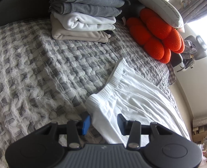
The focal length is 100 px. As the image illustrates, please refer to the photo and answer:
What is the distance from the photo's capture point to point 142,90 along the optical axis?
0.945ft

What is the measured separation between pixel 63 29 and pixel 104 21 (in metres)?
0.122

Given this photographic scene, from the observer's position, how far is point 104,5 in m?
0.214

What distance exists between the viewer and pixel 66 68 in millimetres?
215

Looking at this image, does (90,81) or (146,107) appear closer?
(90,81)

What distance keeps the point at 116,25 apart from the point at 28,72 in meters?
0.459

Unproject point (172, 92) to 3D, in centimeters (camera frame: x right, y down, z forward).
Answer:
(121.1, 12.2, 148.8)

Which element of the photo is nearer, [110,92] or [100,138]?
[100,138]

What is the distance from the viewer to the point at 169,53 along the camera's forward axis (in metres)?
0.508

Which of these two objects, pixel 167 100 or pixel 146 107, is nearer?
pixel 146 107

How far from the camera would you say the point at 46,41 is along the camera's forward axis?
0.204 meters

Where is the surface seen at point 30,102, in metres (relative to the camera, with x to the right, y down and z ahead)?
(-0.125, 0.030, 0.138)

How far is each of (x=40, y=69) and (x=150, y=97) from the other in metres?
0.310

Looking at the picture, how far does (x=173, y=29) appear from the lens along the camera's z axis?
38.9 cm

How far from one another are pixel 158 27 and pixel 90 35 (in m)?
0.361

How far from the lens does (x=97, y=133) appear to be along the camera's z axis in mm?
163

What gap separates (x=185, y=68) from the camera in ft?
4.005

